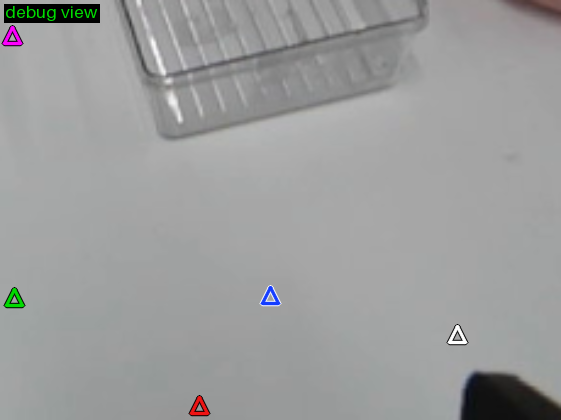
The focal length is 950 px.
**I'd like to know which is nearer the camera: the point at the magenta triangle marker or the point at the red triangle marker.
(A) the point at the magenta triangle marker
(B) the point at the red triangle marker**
(B) the point at the red triangle marker

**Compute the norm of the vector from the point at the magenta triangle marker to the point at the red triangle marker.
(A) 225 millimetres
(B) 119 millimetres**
(A) 225 millimetres

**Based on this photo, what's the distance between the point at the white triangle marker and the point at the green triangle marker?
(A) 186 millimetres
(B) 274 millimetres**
(A) 186 millimetres

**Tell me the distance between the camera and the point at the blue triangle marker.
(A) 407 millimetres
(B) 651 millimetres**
(A) 407 millimetres

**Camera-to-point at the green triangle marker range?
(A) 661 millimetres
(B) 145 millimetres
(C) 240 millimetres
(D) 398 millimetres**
(D) 398 millimetres

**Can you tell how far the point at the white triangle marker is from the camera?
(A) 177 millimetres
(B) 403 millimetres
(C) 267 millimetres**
(B) 403 millimetres

